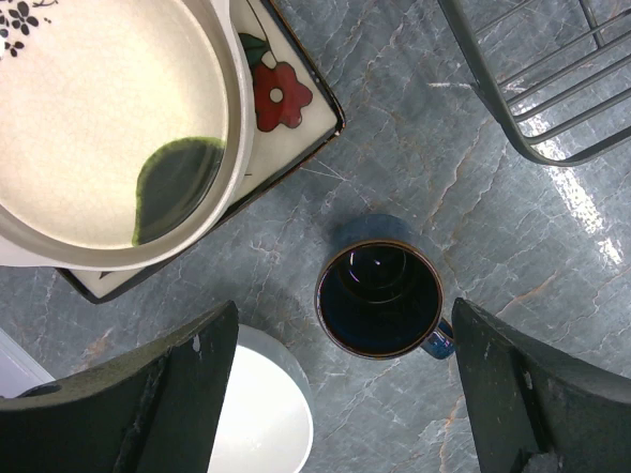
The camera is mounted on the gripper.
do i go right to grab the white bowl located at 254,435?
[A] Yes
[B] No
[B]
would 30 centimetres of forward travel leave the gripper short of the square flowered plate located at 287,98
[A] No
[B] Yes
[A]
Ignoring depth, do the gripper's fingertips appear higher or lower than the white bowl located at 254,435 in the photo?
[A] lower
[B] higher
[B]
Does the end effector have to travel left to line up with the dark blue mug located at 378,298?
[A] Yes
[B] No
[B]
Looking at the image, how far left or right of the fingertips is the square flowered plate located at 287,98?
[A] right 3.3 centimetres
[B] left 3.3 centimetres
[B]
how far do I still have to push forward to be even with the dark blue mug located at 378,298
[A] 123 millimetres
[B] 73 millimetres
[B]
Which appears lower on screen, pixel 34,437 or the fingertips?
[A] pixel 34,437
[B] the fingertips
[A]
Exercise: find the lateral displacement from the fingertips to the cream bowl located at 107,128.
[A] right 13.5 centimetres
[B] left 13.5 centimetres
[B]
